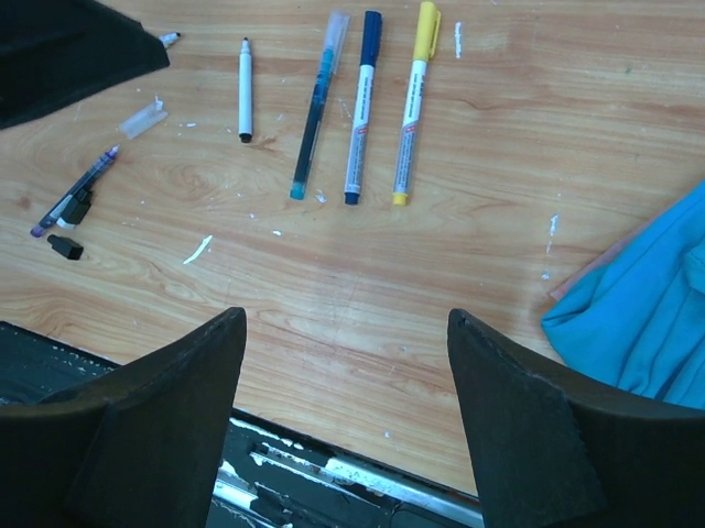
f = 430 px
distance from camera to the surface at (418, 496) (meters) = 0.280
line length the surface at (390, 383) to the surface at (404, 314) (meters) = 0.048
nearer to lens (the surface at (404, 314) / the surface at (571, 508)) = surface at (571, 508)
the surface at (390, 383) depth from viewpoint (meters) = 0.291
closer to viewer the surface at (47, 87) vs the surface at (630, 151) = surface at (47, 87)
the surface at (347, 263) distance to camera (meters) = 0.306
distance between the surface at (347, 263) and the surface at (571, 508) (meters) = 0.241
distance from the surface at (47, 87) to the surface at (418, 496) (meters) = 0.301
